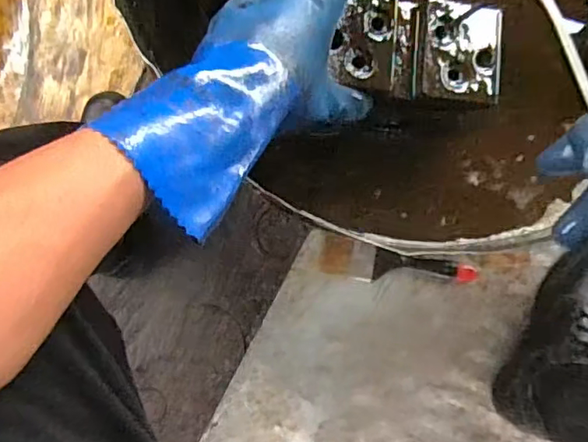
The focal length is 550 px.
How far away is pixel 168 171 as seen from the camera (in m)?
0.30

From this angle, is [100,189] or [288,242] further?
[288,242]

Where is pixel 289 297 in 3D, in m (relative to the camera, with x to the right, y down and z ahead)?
(-0.010, 0.112, 0.810)

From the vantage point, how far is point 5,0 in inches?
32.60

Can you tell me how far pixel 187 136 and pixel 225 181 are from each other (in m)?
0.04

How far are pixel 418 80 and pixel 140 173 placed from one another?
0.23 metres

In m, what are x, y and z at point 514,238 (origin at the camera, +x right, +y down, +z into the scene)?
(0.180, 0.014, 0.486)

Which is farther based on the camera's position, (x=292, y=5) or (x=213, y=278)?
(x=213, y=278)

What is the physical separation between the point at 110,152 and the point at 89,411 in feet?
0.61

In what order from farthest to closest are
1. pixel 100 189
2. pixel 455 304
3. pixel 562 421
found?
pixel 455 304
pixel 562 421
pixel 100 189

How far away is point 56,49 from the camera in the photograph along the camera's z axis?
2.718 feet

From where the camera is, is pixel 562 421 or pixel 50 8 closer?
pixel 562 421

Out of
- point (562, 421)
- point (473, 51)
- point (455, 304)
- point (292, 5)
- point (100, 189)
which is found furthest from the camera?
point (455, 304)

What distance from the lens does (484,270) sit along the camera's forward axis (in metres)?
0.80

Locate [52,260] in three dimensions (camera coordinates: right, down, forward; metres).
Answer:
(-0.123, 0.020, 0.264)

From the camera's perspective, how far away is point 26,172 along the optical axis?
0.27 m

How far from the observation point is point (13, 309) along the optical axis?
0.821ft

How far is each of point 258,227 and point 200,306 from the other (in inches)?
5.86

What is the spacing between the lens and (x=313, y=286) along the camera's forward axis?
80.5 centimetres

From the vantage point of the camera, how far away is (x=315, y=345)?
0.81 meters

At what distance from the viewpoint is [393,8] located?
0.41 metres

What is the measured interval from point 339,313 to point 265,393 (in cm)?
15.8

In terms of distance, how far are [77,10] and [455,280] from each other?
0.71 m
